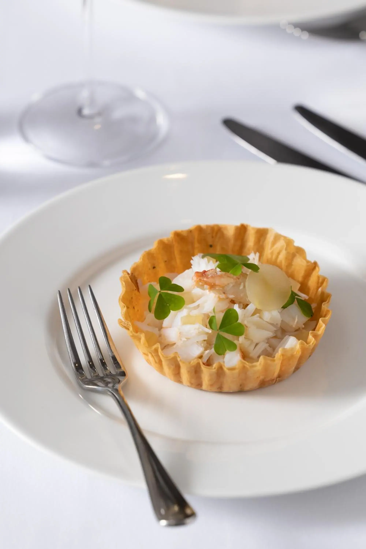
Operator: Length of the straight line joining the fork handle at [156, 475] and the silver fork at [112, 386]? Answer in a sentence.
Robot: The vector from the fork handle at [156, 475] to the silver fork at [112, 386] has a length of 2.8 inches.
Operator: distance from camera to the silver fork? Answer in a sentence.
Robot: The distance between the lens and the silver fork is 20.6 inches.
